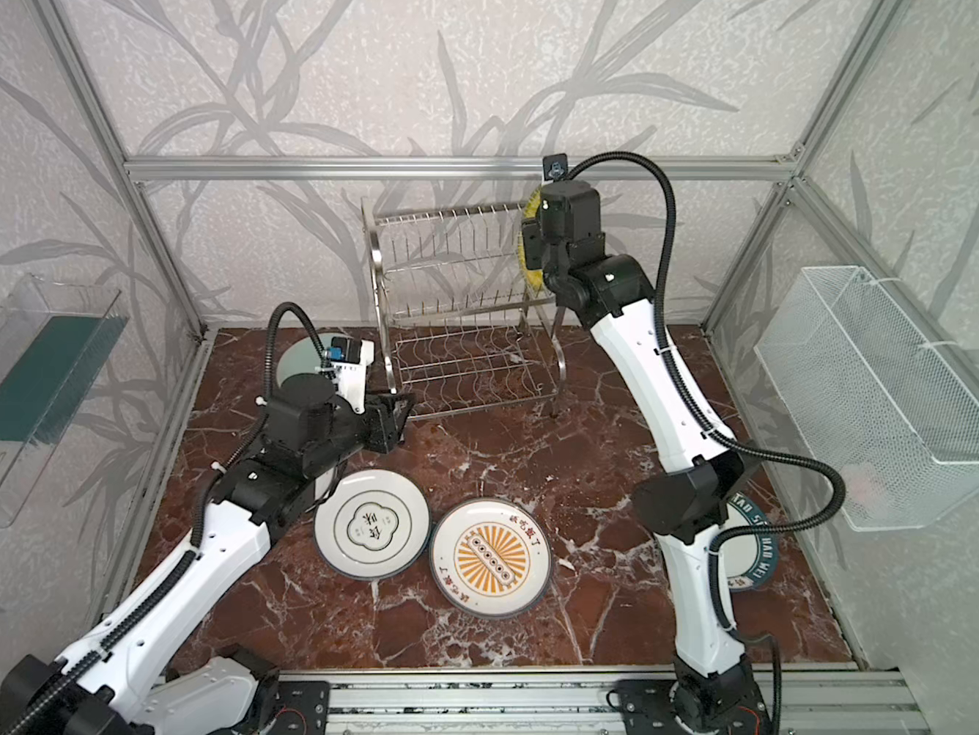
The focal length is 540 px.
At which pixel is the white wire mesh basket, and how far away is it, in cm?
(870, 436), 80.7 cm
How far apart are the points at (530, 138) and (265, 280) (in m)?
0.628
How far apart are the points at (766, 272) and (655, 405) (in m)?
0.730
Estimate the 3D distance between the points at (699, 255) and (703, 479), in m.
0.779
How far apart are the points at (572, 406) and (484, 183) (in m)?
0.473
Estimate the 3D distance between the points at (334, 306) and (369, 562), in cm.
60.7
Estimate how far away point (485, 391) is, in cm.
112.9
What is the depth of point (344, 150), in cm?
96.7
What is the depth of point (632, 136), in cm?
95.5
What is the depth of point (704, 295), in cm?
122.5
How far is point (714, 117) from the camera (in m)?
0.927
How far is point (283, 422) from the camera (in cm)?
55.4
